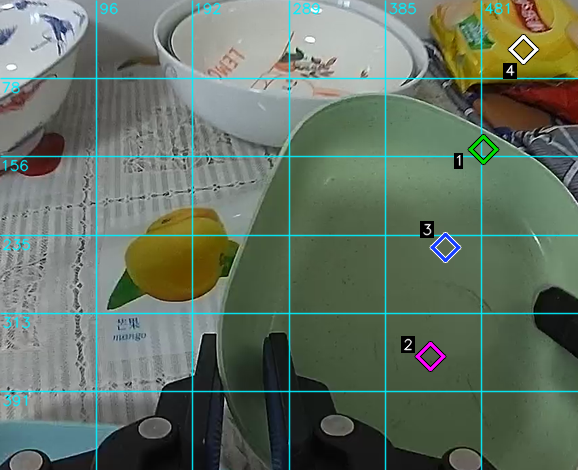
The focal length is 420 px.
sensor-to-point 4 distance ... 31.7 cm.
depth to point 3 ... 16.0 cm.
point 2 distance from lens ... 13.9 cm.
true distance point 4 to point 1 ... 24.8 cm.
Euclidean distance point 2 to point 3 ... 4.5 cm.
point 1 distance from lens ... 16.2 cm.
